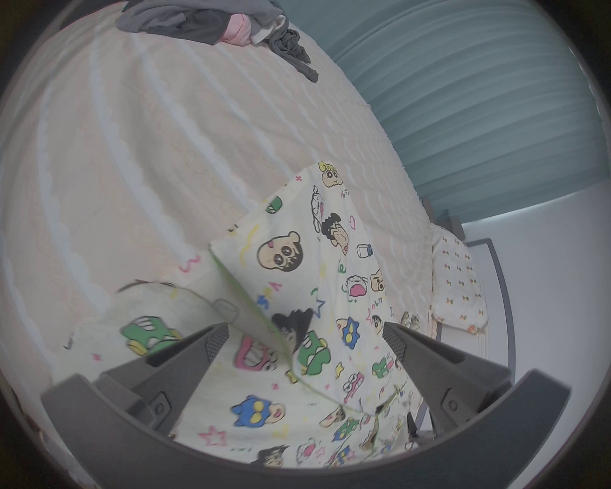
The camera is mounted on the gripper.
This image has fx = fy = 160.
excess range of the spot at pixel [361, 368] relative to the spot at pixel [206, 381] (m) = 0.123
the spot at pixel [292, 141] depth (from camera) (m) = 0.222
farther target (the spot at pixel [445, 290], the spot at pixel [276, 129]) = spot at pixel [445, 290]
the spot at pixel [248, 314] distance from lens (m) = 0.129
